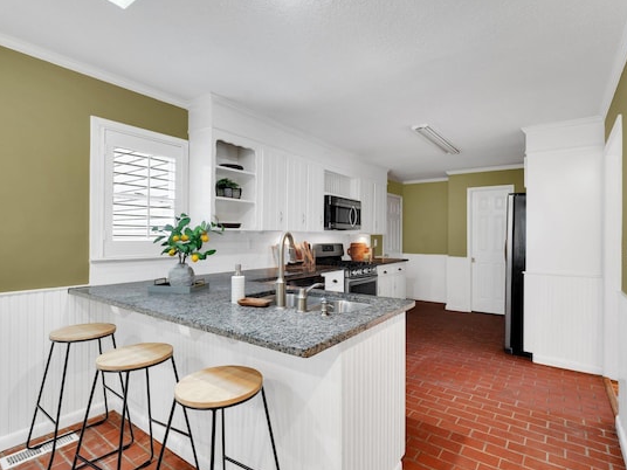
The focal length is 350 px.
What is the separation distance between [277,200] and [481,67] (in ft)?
7.41

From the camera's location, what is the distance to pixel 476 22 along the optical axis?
6.28 ft

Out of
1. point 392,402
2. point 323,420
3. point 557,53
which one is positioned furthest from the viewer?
point 557,53

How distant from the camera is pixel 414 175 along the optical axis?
658cm

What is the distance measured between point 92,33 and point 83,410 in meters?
2.54

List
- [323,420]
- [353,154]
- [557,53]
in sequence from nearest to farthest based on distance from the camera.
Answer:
[323,420] < [557,53] < [353,154]

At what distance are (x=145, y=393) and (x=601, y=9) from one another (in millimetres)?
3549

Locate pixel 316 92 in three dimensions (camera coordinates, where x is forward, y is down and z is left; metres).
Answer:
(2.95, -1.19, -0.03)

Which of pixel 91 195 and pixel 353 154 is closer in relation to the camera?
pixel 91 195

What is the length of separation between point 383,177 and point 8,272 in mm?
4953

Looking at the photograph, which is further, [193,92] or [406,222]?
[406,222]

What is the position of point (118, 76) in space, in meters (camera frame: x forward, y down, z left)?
(2.75, -1.20, 1.47)

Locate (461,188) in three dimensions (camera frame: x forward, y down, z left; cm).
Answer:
(609, -82, -264)

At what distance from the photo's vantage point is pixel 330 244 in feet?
16.5

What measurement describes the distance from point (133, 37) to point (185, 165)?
3.85 feet

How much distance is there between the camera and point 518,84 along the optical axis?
2.66 metres

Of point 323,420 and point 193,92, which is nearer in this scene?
point 323,420

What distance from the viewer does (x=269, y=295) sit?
2484 mm

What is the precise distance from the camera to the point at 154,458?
2.12 m

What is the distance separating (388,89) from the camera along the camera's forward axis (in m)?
2.83

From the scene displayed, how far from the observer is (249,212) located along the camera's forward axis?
3.65 meters

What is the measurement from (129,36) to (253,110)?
1306 mm

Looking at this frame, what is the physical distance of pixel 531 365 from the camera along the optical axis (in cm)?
350
